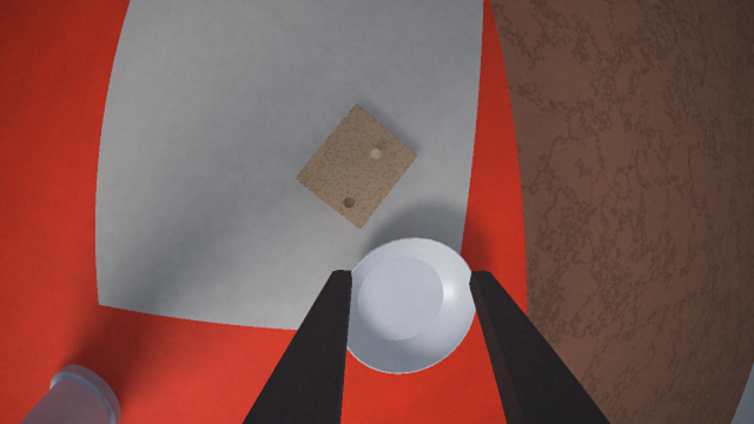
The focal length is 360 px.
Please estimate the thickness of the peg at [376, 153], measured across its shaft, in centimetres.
~0.9 centimeters
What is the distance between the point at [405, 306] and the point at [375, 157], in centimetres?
~14.2 centimeters
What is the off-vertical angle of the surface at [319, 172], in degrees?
~90 degrees
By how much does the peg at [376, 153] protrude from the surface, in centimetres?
~1.1 centimeters
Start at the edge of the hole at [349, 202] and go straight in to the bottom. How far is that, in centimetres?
~0.5 centimeters
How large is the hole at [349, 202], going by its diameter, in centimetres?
~1.0 centimeters
